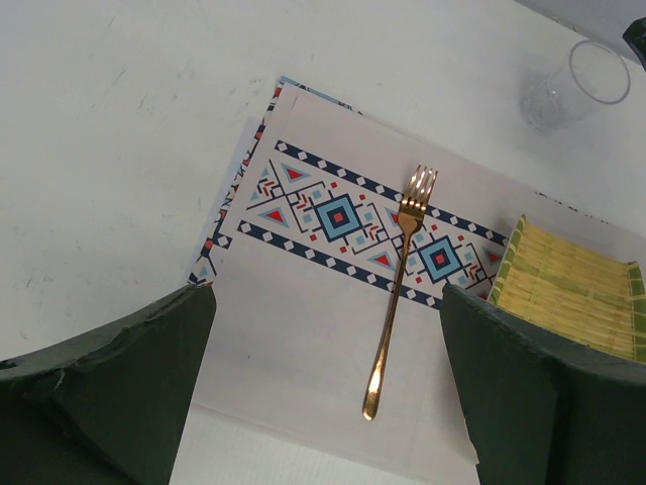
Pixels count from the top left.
Is the point at 62,259 nearer the camera than the point at 431,350 is? Yep.
What's the depth of the point at 301,429 in this frame, in millimetres? A rough figure will do. Don't use digits. Two hundred ninety-two millimetres.
Which is nearer to us in this shot, the point at 388,127 or the point at 215,220? The point at 215,220.
